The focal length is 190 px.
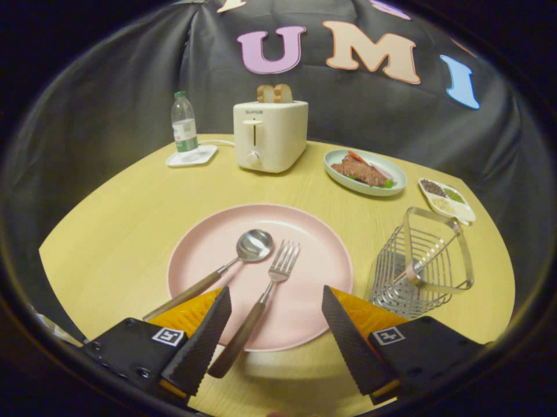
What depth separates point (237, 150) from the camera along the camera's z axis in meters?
0.39

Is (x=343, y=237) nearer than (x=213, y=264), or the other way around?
(x=213, y=264)

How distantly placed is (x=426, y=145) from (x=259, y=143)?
1.994 ft

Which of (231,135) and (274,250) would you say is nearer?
(274,250)

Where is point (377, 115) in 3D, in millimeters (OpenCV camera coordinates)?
(348, -386, 533)

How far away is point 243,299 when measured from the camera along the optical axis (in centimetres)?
18.2

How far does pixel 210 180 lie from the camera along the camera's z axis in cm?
39.2

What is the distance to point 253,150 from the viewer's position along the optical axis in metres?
0.37

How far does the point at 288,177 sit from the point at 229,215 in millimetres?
183

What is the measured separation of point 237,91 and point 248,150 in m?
0.51

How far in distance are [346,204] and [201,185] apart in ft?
0.97

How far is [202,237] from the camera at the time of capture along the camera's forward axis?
0.780ft

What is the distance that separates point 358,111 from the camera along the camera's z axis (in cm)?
55.2

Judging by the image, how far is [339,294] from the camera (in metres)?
0.12

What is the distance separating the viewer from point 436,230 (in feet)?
0.86

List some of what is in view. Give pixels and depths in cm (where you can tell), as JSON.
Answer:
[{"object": "tabletop", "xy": [127, 231], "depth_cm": 26.4}, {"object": "wire cutlery holder", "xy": [420, 266]}, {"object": "fork", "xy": [262, 298], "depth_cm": 17.4}, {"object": "water bottle", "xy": [183, 123]}, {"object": "small white tray", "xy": [192, 156], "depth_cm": 47.3}, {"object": "spoon", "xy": [232, 263], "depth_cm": 21.4}]

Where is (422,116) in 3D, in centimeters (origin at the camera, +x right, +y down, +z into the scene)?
(50.3, -38.4, 44.6)

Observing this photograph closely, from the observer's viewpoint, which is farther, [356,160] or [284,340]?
[356,160]
